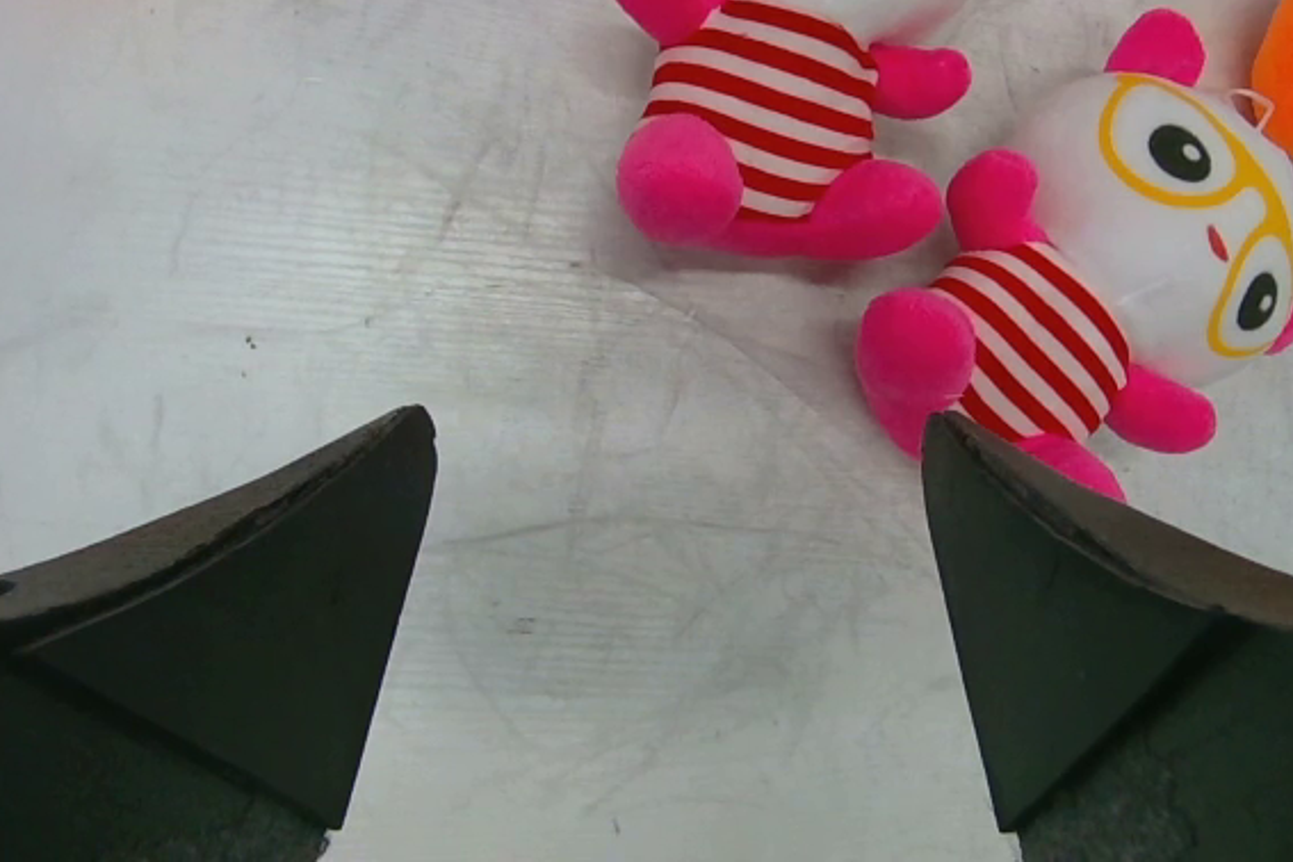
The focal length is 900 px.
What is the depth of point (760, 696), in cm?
33.6
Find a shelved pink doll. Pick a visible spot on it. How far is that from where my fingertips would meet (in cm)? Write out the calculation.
Where the fingertips would meet: at (681, 428), depth ≈ 14.9 cm
Shelved pink doll: at (1129, 267), depth ≈ 29.8 cm
Forward = object depth − fingertip depth = 29.8 − 14.9 = 14.9 cm
Right of the fingertips ≈ 14.5 cm
Down from the fingertips ≈ -3.6 cm
Straight-line distance = √(forward² + right² + down²) = √(14.9² + 14.5² + (-3.6)²) = 21.1 cm
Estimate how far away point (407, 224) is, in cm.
31.8
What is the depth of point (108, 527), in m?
0.29
